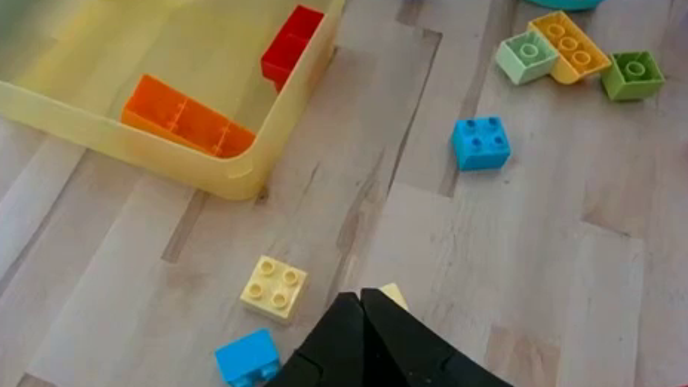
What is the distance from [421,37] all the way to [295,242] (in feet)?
0.709

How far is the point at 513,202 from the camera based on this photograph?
0.348 m

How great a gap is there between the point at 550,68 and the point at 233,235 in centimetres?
27.8

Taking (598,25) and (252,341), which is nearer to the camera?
(252,341)

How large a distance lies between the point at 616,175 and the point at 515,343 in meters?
0.153

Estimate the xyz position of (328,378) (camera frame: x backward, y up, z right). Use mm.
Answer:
(-64, -25, -2)

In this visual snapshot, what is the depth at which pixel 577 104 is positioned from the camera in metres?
0.393

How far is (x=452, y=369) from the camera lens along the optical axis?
0.224 feet

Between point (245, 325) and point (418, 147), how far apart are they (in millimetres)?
181

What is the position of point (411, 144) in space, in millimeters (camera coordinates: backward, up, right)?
(-369, 36, 50)

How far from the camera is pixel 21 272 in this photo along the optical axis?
0.307m

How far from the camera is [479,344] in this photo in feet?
0.975

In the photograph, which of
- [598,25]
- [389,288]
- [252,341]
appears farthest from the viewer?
[598,25]

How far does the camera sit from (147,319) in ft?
0.970

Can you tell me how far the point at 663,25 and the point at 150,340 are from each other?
1.590 feet

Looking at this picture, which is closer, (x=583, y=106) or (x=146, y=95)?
(x=146, y=95)

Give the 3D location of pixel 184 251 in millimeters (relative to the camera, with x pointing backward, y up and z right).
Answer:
(-320, -40, -109)

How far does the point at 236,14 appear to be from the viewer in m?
0.429

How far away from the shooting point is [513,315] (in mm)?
307

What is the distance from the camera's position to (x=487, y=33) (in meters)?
0.428

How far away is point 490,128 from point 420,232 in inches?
3.57

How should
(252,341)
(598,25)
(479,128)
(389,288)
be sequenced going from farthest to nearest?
(598,25)
(479,128)
(389,288)
(252,341)

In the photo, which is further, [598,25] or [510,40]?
[598,25]
